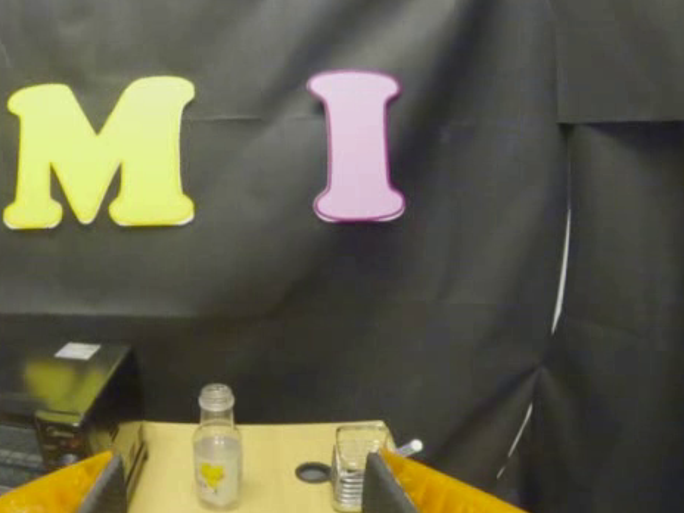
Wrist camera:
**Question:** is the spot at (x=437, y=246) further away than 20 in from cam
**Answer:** Yep

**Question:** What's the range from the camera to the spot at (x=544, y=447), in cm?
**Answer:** 82.4 cm.

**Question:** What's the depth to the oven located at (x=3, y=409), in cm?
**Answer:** About 35.2 cm.

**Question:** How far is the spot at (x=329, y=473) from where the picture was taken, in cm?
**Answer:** It's 58.3 cm away.

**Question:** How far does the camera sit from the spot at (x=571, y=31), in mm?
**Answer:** Looks like 757 mm.

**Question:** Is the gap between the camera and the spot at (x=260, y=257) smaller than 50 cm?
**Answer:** Nope

